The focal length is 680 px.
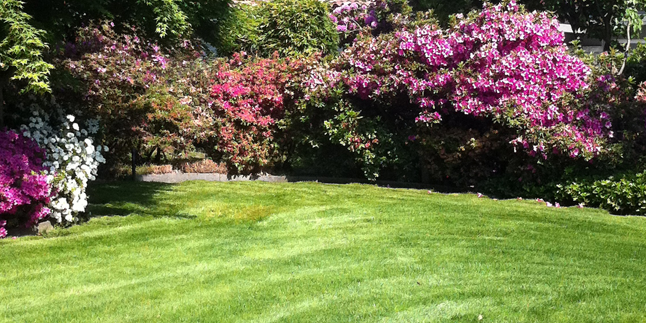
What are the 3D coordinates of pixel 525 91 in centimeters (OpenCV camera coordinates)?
(308, -106, 1032)

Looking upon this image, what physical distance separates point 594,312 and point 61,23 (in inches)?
238

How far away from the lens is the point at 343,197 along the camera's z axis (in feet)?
34.5

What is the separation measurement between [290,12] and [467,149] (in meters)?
6.21

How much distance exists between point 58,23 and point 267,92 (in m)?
5.56

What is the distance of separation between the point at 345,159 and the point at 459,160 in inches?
95.9

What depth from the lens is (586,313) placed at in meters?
4.79

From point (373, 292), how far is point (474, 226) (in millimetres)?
2951

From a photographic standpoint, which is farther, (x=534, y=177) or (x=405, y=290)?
(x=534, y=177)

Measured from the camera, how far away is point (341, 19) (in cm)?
1693

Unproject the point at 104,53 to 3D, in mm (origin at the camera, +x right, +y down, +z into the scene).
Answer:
(-2839, -1400, 8879)

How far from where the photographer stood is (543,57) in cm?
1048

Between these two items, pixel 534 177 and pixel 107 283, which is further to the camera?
pixel 534 177

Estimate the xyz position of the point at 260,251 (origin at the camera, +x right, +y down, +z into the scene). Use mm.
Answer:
(-633, 909, 6904)

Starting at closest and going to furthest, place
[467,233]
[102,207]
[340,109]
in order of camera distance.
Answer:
1. [467,233]
2. [102,207]
3. [340,109]

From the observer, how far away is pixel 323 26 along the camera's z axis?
52.0 ft

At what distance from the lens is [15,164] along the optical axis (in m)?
7.37

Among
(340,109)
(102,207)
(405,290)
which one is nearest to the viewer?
(405,290)

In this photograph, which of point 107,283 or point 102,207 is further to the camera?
point 102,207

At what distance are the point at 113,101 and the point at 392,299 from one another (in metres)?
6.10

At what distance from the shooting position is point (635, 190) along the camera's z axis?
8972 millimetres

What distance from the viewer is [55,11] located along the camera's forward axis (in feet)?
24.7

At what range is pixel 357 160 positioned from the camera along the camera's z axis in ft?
40.3
